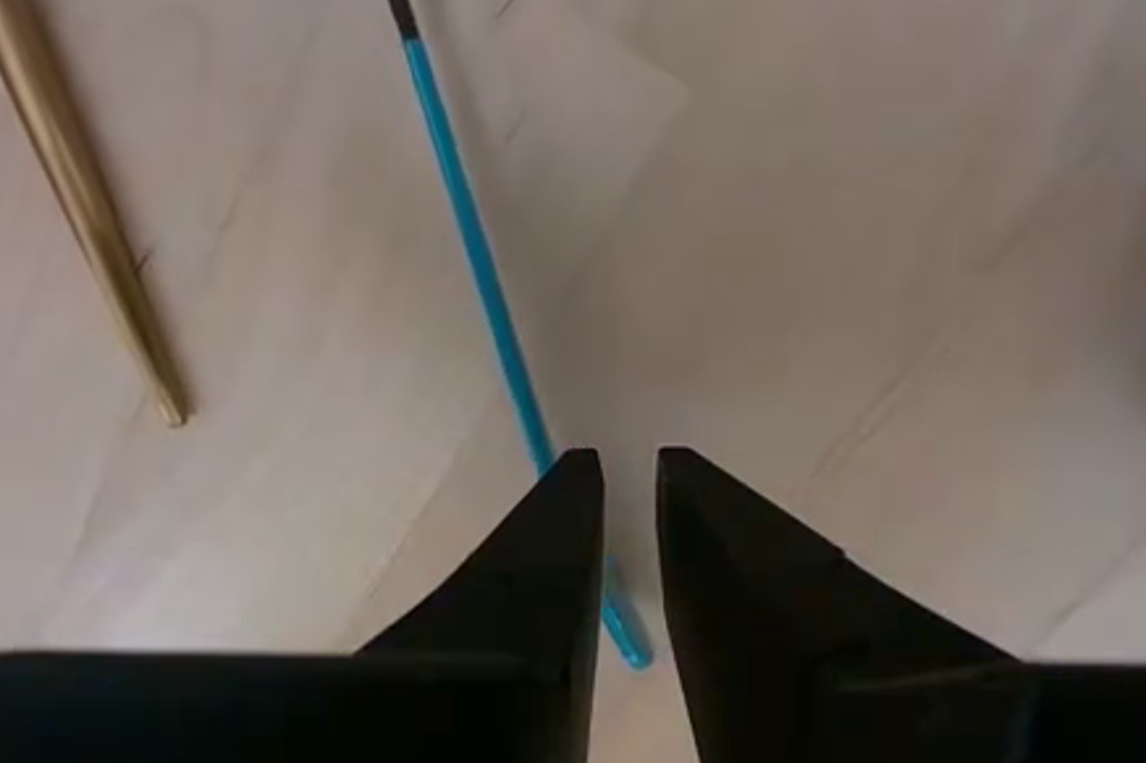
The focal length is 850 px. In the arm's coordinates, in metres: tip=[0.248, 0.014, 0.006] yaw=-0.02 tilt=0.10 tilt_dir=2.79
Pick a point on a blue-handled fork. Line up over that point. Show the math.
Blue-handled fork: at (473, 247)
Going straight down, the gripper lands at: (625, 419)
Gap right in the picture ≈ -0.022 m
Gap up in the picture ≈ 0.027 m
Picture right, in the arm's axes = (cos(yaw), sin(yaw)) = (cos(-0.02), sin(-0.02)) = (1.000, -0.020)
Picture up, in the arm's axes = (-sin(yaw), cos(yaw)) = (0.020, 1.000)
Move = gap right · picture right + gap up · picture up = -0.022 · (1.000, -0.020) + 0.027 · (0.020, 1.000) = (-0.021, 0.027) m
Goal = tip + move = (0.248, 0.014) + (-0.021, 0.027) = (0.227, 0.041) m
Length of the move = √((-0.021)² + 0.027²) = 0.034 m
Lined up before moving (within 0.02 m)? 0.034 ≥ 0.02, so no
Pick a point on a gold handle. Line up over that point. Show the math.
Gold handle: at (40, 116)
Going straight down, the gripper lands at: (625, 419)
Gap right in the picture ≈ -0.083 m
Gap up in the picture ≈ 0.044 m
Picture right, in the arm's axes = (cos(yaw), sin(yaw)) = (cos(-0.02), sin(-0.02)) = (1.000, -0.020)
Picture up, in the arm's axes = (-sin(yaw), cos(yaw)) = (0.020, 1.000)
Move = gap right · picture right + gap up · picture up = -0.083 · (1.000, -0.020) + 0.044 · (0.020, 1.000) = (-0.082, 0.046) m
Goal = tip + move = (0.248, 0.014) + (-0.082, 0.046) = (0.166, 0.060) m
Length of the move = √((-0.082)² + 0.046²) = 0.094 m
Lined up before moving (within 0.02 m)? 0.094 ≥ 0.02, so no
